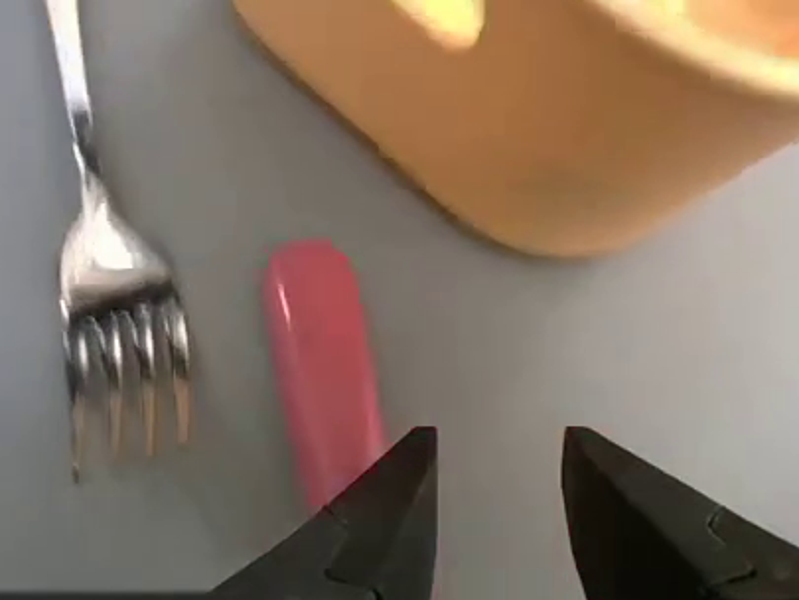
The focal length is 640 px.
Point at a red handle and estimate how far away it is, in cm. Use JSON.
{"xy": [320, 356], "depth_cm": 12.7}
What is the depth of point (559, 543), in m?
0.131
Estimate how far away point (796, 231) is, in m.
0.171
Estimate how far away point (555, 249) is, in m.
0.138
